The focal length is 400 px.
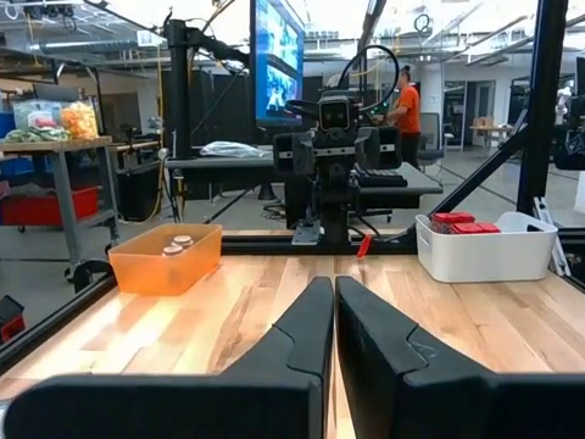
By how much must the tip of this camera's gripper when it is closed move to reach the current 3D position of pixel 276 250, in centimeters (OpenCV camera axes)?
(-4.4, 4.2, 68.2)

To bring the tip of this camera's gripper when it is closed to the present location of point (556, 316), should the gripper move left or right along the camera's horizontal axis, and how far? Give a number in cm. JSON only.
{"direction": "right", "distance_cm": 33.4}

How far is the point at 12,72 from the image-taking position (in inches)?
182.33

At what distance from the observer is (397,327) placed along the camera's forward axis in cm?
7.3

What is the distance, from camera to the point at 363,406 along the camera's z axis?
0.076m

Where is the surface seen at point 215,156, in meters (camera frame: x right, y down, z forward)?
(-0.243, -0.197, 1.246)

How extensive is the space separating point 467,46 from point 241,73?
4036 millimetres

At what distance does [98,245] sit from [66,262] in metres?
0.309

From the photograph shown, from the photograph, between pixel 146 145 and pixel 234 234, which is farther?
pixel 146 145

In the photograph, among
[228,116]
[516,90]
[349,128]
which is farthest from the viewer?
[516,90]

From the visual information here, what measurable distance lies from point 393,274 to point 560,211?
12.474 feet

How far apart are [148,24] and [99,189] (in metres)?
2.360

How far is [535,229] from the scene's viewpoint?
0.673 meters

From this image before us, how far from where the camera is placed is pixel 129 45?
15.946 ft

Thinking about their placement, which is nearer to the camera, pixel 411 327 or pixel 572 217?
pixel 411 327

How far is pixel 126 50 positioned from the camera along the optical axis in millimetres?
4898

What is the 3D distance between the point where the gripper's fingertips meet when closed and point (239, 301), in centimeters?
49.9

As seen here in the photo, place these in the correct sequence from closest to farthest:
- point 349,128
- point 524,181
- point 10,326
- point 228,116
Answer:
point 349,128 < point 524,181 < point 228,116 < point 10,326

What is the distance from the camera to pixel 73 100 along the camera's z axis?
136.09 inches

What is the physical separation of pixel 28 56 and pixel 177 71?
4.689m

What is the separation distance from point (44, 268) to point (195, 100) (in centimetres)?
290.2

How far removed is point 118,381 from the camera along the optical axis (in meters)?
0.035

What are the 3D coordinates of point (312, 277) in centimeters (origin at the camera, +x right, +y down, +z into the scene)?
(3.4, 9.9, 67.4)

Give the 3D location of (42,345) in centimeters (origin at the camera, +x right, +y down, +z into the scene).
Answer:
(-31.1, 15.7, 48.8)

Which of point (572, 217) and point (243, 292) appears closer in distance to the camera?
point (243, 292)

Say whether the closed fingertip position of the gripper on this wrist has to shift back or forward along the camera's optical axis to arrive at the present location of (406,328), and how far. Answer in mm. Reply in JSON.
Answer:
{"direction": "back", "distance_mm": 36}

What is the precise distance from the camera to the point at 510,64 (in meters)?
4.520
